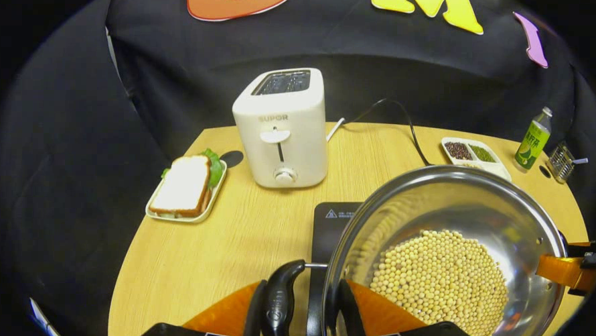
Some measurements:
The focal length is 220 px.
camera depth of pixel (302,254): 10 in.
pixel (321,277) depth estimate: 7 in.
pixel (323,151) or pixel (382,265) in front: Pixel (382,265).
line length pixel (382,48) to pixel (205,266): 23 in.
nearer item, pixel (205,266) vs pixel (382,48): Pixel (205,266).
